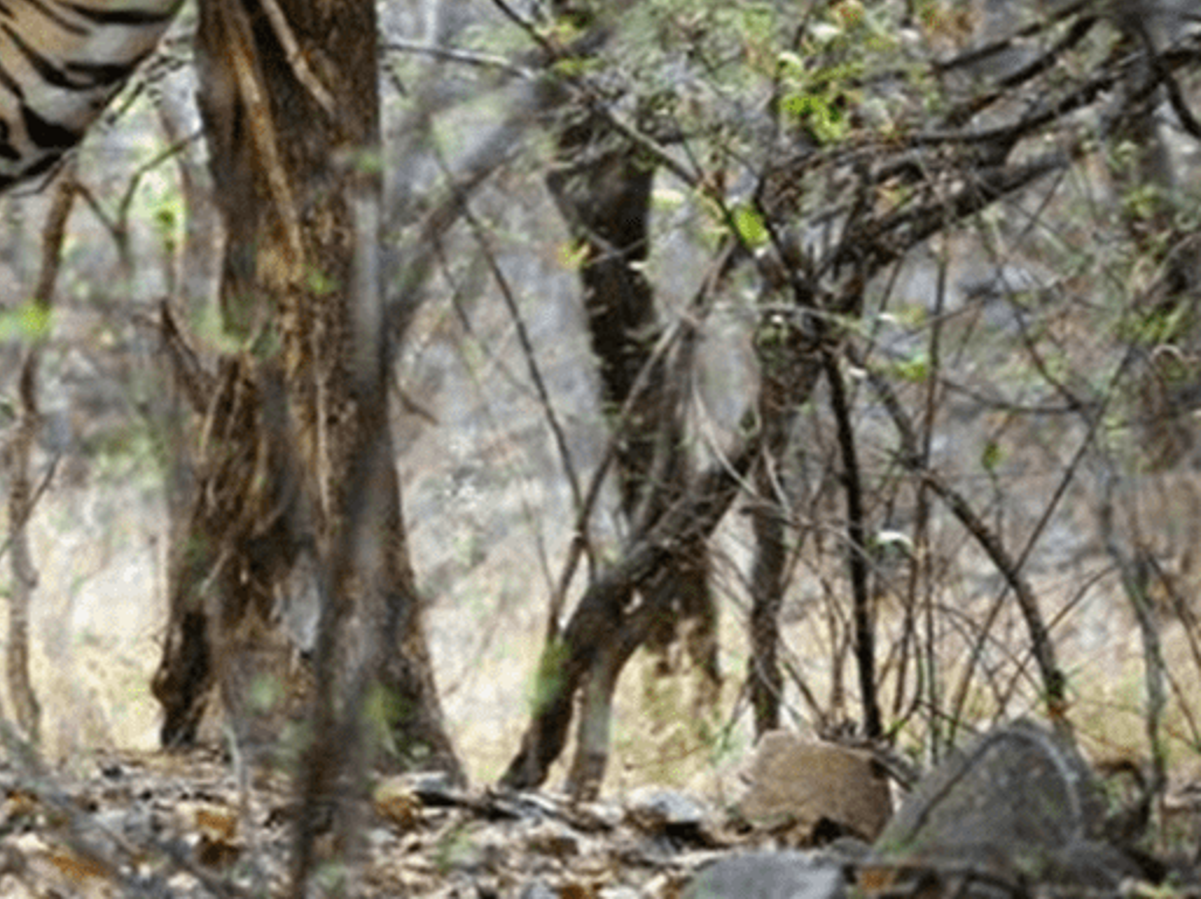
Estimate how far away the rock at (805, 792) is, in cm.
1103.9
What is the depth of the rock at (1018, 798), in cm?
878.1
